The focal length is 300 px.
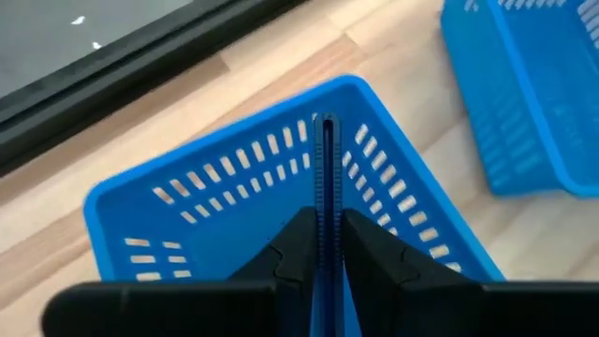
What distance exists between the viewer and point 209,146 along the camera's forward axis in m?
0.114

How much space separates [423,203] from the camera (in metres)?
0.111

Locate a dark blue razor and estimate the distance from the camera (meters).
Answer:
[326,160], 0.109 meters

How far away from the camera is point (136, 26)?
0.643ft

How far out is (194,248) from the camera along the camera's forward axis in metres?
0.148

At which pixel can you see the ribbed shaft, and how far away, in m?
(326,202), 0.104 m

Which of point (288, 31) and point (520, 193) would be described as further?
point (288, 31)

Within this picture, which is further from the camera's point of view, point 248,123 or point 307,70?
point 307,70

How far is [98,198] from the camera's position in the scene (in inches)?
4.08

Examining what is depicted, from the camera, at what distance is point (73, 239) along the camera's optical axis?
155mm

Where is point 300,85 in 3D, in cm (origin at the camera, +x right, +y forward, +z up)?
(-0.1, 18.7, 5.3)

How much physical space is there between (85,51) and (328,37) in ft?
0.510

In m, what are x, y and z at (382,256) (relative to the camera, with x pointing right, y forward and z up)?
(0.018, 0.069, -0.019)

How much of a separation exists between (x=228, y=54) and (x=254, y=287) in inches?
7.41

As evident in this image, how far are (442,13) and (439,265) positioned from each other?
0.625 feet

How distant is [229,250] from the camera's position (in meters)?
0.149

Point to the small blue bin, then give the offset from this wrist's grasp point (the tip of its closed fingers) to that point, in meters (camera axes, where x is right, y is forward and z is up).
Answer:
[187, 196], offset (-0.060, 0.024, 0.008)

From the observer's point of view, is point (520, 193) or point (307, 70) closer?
point (520, 193)

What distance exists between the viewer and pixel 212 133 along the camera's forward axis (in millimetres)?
114

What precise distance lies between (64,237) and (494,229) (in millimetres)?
223
